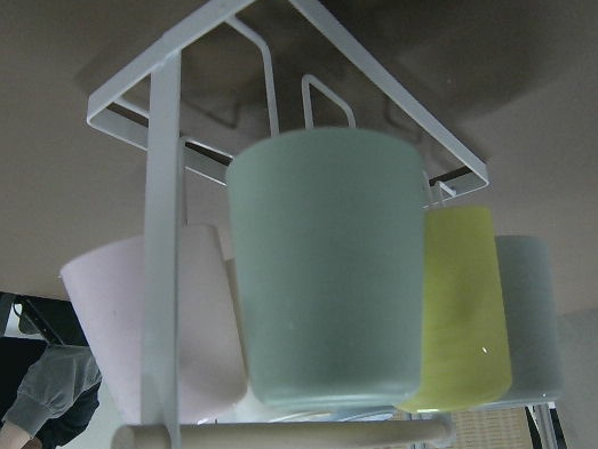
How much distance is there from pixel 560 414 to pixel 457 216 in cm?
135.9

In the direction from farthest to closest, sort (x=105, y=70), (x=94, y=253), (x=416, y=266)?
(x=105, y=70)
(x=94, y=253)
(x=416, y=266)

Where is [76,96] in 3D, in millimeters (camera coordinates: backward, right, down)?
(-276, -114, -66)

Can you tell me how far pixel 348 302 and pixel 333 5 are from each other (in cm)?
13.6

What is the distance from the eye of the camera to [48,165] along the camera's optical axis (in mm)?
336

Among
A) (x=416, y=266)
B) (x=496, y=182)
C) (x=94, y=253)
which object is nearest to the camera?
(x=416, y=266)

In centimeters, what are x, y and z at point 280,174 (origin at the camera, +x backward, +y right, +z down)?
(-17.2, -0.6, -1.6)

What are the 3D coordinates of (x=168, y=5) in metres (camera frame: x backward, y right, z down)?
(-0.225, -0.054, -0.092)

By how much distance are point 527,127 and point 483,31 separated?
100 mm

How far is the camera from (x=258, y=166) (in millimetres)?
178

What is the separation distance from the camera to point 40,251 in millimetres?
465

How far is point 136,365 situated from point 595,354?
1374 mm

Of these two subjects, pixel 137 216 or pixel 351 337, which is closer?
pixel 351 337

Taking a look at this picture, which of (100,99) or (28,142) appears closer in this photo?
(100,99)

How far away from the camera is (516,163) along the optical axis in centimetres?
36.8

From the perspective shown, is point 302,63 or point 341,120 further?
point 341,120

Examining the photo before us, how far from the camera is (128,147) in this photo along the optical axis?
0.323 m

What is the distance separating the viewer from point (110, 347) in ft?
0.740

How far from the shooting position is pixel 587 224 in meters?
0.483

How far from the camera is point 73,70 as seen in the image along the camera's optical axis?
0.846ft

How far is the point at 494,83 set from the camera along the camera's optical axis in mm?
284

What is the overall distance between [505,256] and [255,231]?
0.160 m

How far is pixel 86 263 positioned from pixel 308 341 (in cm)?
11.6
